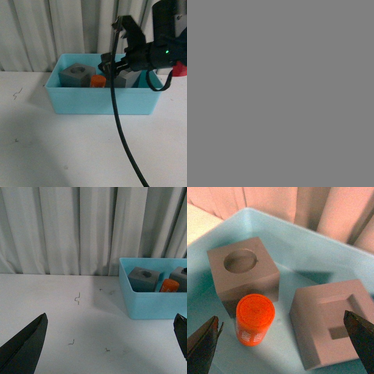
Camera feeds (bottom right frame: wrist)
* **the orange cylinder near (255, 319) width (real):** 4.1 cm
* **depth at the orange cylinder near (255, 319):** 17.0 cm
